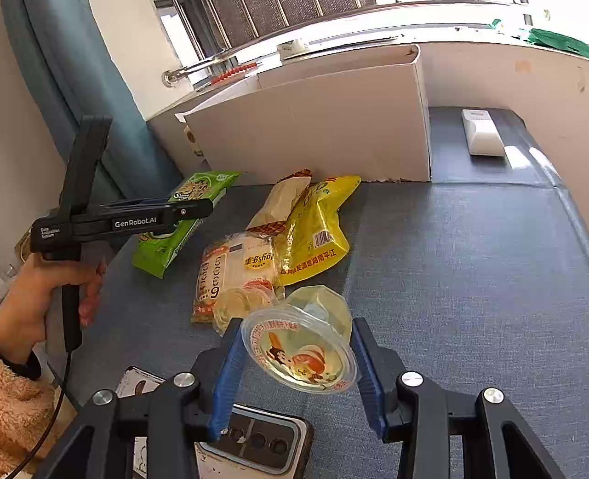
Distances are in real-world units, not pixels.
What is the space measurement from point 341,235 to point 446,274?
0.269ft

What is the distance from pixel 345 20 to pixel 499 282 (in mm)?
928

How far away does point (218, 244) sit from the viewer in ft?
0.846

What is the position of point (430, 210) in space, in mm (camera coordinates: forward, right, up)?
(229, 120, 26)

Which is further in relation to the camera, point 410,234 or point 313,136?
point 313,136

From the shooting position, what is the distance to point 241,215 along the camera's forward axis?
320mm

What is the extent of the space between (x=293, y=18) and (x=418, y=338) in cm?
100.9

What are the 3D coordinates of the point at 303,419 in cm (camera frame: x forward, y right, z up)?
(13.0, 0.5, -9.6)

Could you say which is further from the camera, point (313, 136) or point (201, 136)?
point (201, 136)

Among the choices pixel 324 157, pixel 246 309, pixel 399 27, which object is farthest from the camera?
pixel 399 27

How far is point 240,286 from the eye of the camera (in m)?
0.207

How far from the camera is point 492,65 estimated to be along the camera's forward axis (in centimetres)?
31.5

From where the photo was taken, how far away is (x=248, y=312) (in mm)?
184

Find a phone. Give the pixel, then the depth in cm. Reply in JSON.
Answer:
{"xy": [255, 446], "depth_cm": 12.2}

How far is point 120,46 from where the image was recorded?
0.588m

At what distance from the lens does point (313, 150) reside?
0.290 m

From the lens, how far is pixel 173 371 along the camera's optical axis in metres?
0.186

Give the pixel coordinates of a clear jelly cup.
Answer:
(301, 345)

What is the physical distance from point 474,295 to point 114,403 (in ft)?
0.645
